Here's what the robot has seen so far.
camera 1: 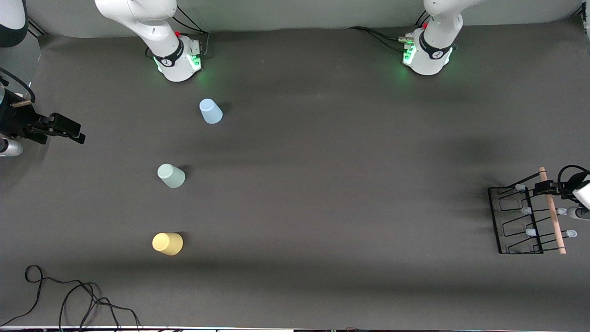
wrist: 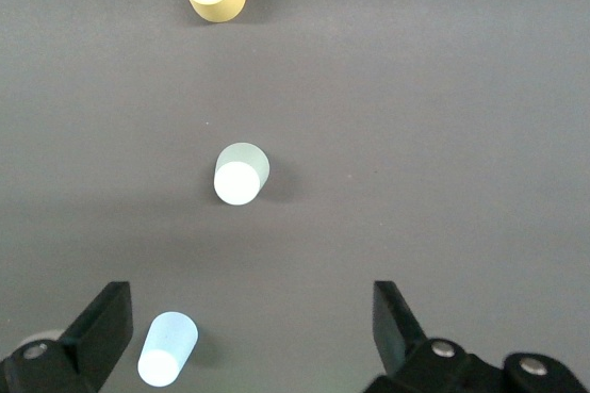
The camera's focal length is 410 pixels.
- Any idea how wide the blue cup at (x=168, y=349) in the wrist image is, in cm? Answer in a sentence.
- A grasp on the blue cup at (x=168, y=349) in the wrist image requires a jaw opening of about 6.8 cm.
